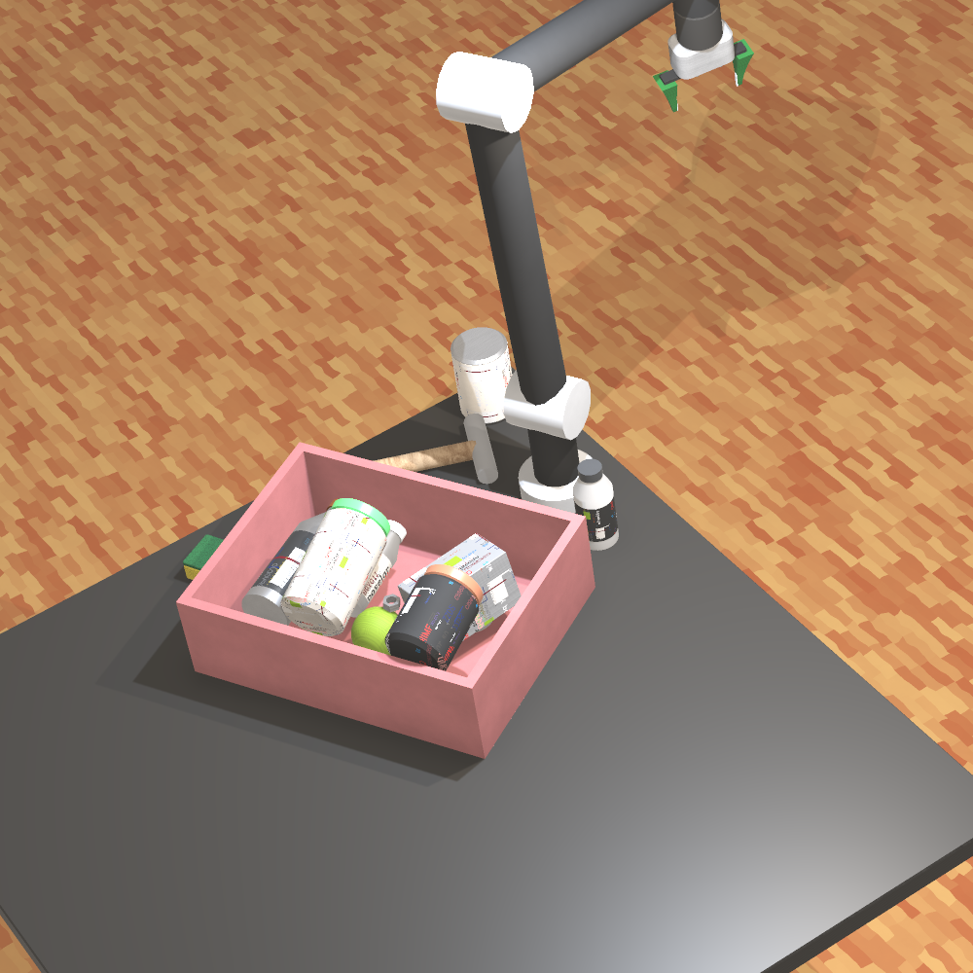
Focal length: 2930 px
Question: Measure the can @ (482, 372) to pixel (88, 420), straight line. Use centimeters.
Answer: roughly 158 cm

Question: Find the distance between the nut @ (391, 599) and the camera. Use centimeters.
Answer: roughly 352 cm

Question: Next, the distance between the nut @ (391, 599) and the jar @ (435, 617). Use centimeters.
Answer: roughly 17 cm

